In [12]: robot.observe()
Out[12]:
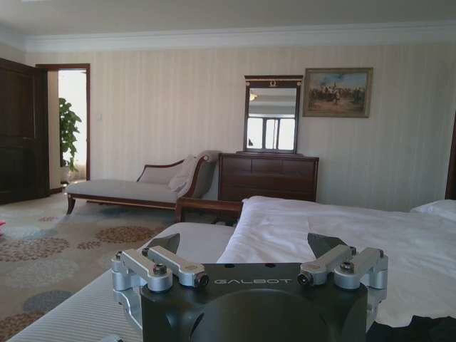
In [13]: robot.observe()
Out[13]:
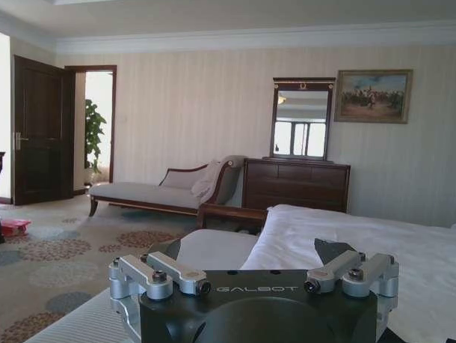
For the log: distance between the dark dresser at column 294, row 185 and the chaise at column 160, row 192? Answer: 1.59 m.
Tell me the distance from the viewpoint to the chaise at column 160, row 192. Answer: 3.58 m.
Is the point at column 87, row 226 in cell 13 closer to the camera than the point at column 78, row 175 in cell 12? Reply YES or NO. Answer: YES.
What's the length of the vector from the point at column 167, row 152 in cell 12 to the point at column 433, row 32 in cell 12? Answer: 3.56 m.
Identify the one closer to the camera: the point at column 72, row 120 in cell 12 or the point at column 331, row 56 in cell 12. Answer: The point at column 331, row 56 in cell 12.
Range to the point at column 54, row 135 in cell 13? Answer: 4.38 m.
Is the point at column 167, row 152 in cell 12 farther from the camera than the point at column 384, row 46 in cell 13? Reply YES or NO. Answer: YES.
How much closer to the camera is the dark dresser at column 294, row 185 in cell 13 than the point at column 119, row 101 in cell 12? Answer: 0.80 m.
